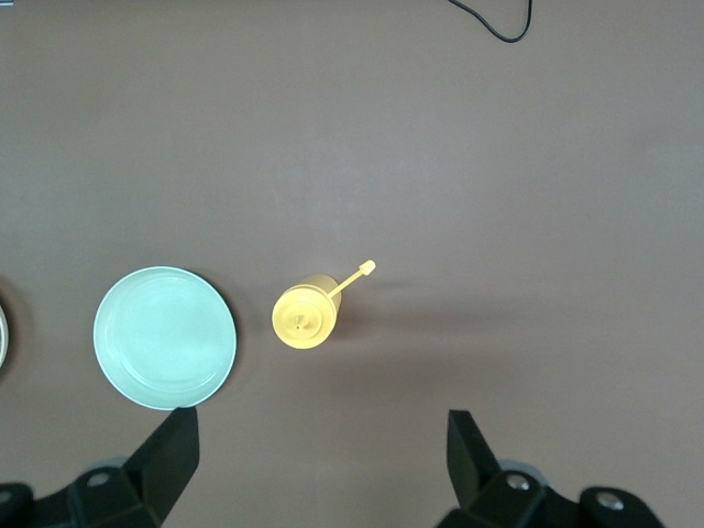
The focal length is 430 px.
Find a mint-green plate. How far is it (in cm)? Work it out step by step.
Location: (165, 338)
Edges: (96, 349), (234, 325)
Apparent size = sqrt((234 - 96)^2 + (349 - 325)^2) = 140 px
Actual size: about 19.5 cm
Depth = focal length * actual size / apparent size = 430 * 19.5 / 140 = 59.9 cm
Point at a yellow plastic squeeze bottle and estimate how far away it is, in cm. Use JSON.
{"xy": [304, 318], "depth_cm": 41.3}
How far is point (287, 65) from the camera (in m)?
0.567
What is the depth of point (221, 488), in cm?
61.4
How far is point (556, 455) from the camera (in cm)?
58.7
